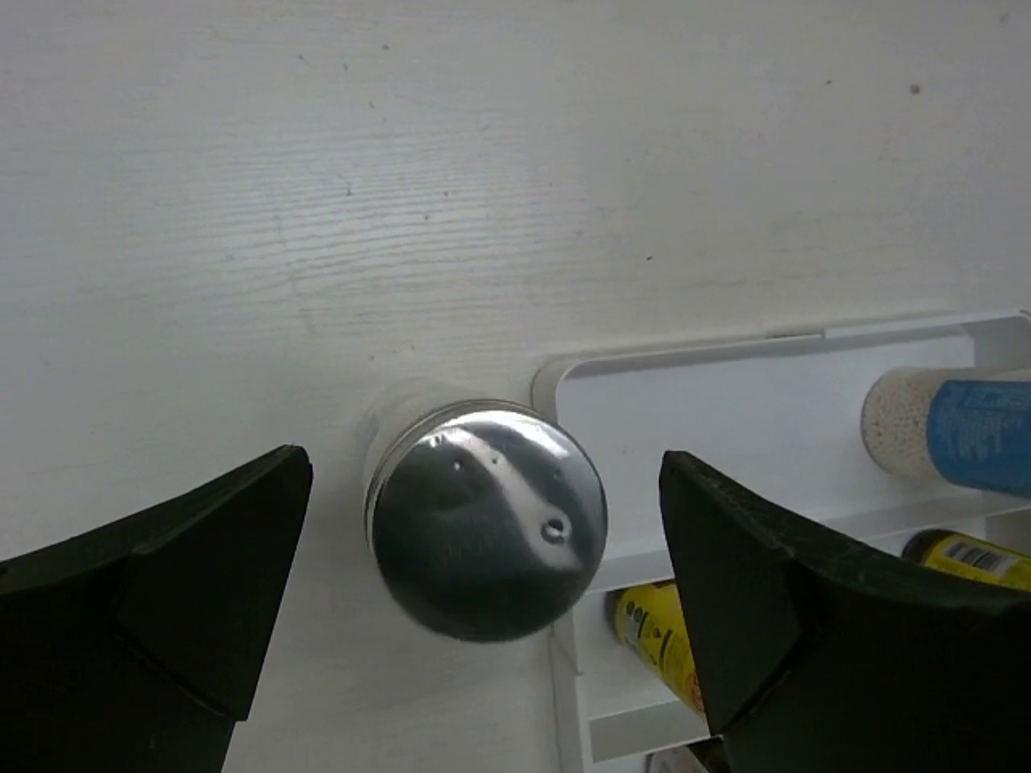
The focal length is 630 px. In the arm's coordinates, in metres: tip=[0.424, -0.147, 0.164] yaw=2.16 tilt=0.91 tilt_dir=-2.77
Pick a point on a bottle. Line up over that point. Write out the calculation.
Bottle: at (957, 554)
Going straight down, the gripper lands at: (480, 463)
Gap right in the picture ≈ 0.276 m
Gap up in the picture ≈ -0.068 m
Picture right, in the arm's axes = (cos(yaw), sin(yaw)) = (cos(2.16), sin(2.16)) = (-0.556, 0.831)
Picture up, in the arm's axes = (-sin(yaw), cos(yaw)) = (-0.831, -0.556)
Move = gap right * picture right + gap up * picture up = 0.276 * (-0.556, 0.831) + (-0.068) * (-0.831, -0.556) = (-0.097, 0.267) m
New position = tip + move = (0.424, -0.147) + (-0.097, 0.267) = (0.327, 0.120) m
Distance to move = sqrt((-0.097)^2 + 0.267^2) = 0.284 m
Lined up before moving (within 0.02 m)? 0.284 >= 0.02, so no
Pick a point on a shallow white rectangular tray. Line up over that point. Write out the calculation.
Shallow white rectangular tray: at (767, 409)
Going straight down, the gripper lands at: (480, 463)
Gap right in the picture ≈ 0.184 m
Gap up in the picture ≈ 0.007 m
Picture right, in the arm's axes = (cos(yaw), sin(yaw)) = (cos(2.16), sin(2.16)) = (-0.556, 0.831)
Picture up, in the arm's axes = (-sin(yaw), cos(yaw)) = (-0.831, -0.556)
Move = gap right * picture right + gap up * picture up = 0.184 * (-0.556, 0.831) + 0.007 * (-0.831, -0.556) = (-0.108, 0.149) m
New position = tip + move = (0.424, -0.147) + (-0.108, 0.149) = (0.316, 0.002) m
Distance to move = sqrt((-0.108)^2 + 0.149^2) = 0.184 m
Lined up before moving (within 0.02 m)? 0.184 >= 0.02, so no
